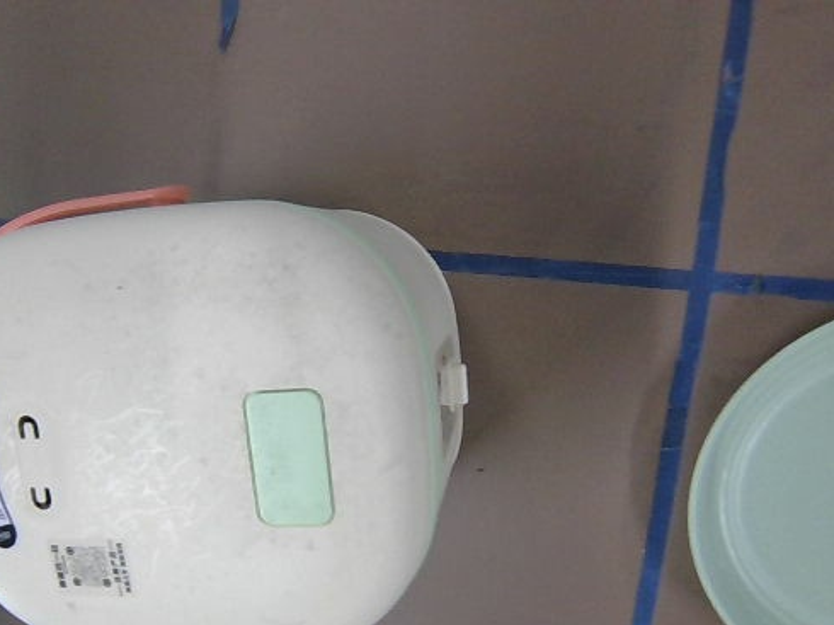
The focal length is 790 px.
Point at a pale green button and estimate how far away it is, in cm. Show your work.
Pixel: (286, 421)
Endpoints: (282, 391), (296, 525)
Size in pixels = √((296 - 282)² + (525 - 391)²) = 135 px
Real size ≈ 4.4 cm
Depth = focal length · real size / size in pixels = 790 · 4.4 / 135 = 25.7 cm
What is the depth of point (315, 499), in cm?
25.2
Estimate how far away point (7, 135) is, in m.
0.458
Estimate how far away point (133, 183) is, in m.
0.444
